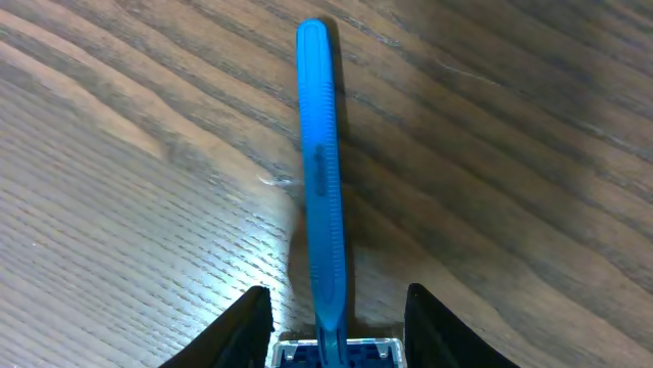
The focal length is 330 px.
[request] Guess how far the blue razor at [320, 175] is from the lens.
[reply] 0.096 m
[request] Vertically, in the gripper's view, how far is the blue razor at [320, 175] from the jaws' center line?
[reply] up by 0.032 m
